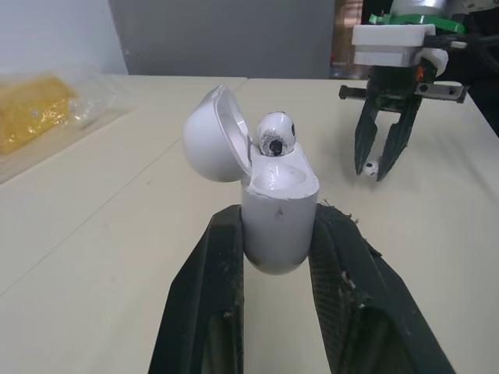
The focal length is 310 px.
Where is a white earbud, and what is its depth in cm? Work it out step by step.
Pixel: (276, 135)
Endpoints: (276, 112), (276, 156)
Apparent size = 156 - 112 = 44 px
True size ≈ 1.2 cm
Depth = focal length × true size / apparent size = 310 × 1.2 / 44 = 8.5 cm
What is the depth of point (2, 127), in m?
0.399
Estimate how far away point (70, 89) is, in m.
0.488
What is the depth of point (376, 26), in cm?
20.2
